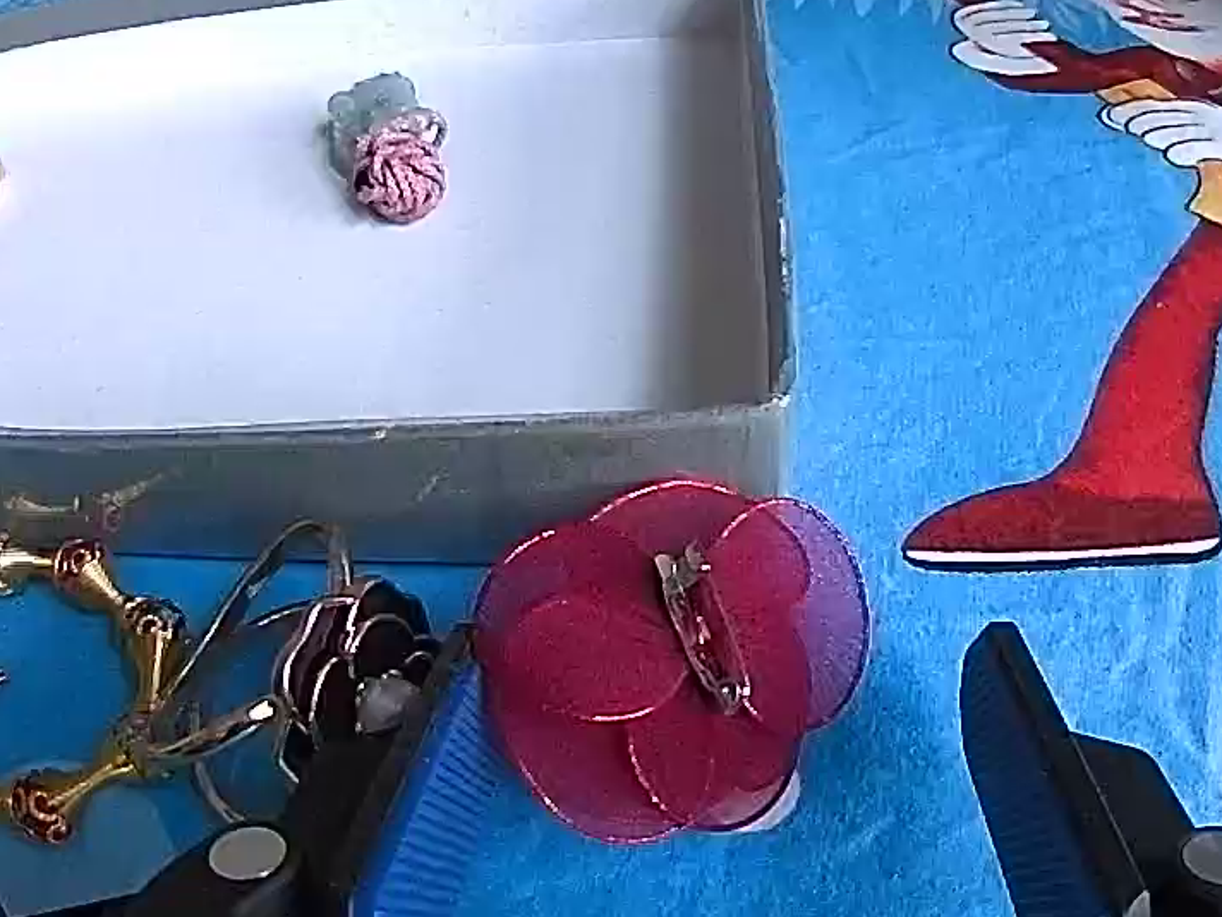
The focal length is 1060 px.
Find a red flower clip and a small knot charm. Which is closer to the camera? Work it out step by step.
Red flower clip: pixel (661, 649), depth ≈ 11.8 cm
Small knot charm: pixel (385, 138), depth ≈ 20.8 cm
Compare the depths: 11.8 < 20.8
Answer: red flower clip
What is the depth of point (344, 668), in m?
0.117
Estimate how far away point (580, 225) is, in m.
0.210
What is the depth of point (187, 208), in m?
0.219
